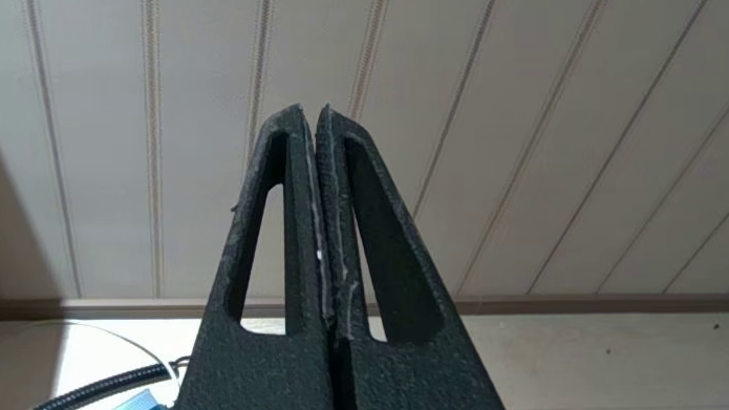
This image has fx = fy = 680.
1. What is the true 3D distance from the spot at (481, 295) to the spot at (119, 360) (cm)?
67.3
2. Which is the closer of the two, the spot at (541, 187) or the spot at (481, 295)?
spot at (541, 187)
3. how far away is the spot at (5, 403) from the spot at (531, 205)
[cm]
90.5
4. Depth check: is the spot at (376, 107) in front of the spot at (119, 360) from the camera's point of view?
yes
5. Compute the depth of the spot at (515, 101) in camera coordinates. [cm]
94.3
6. Please tell me the depth of the spot at (5, 403) as seen from the camera. [cm]
104.6
7. Tell me how far into the scene the spot at (531, 205) sits, measured from the camera. [cm]
112.8
8. How far are the spot at (515, 101) and the spot at (541, 187) from each other (cm)?
20.1
